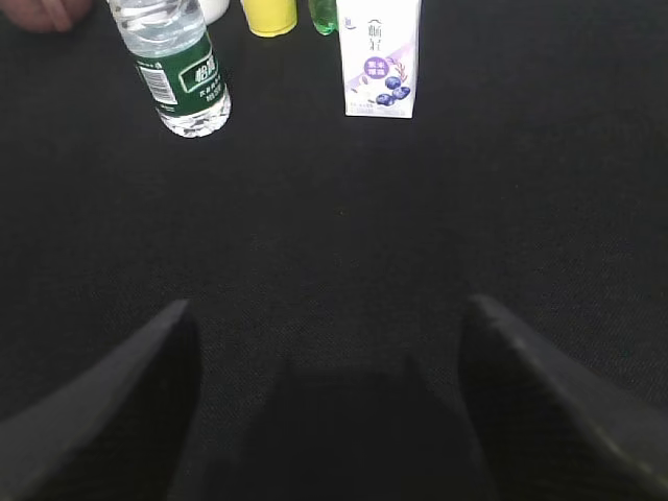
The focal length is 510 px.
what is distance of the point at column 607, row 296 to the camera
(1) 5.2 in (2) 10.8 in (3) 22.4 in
2
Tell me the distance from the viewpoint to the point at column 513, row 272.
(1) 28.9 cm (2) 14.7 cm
1
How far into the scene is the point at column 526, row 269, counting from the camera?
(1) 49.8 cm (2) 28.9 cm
2
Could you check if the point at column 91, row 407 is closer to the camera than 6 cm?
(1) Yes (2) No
2
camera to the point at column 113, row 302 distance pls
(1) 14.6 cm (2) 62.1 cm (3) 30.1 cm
3
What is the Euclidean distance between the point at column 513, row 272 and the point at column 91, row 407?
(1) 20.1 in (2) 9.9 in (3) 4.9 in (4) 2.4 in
2
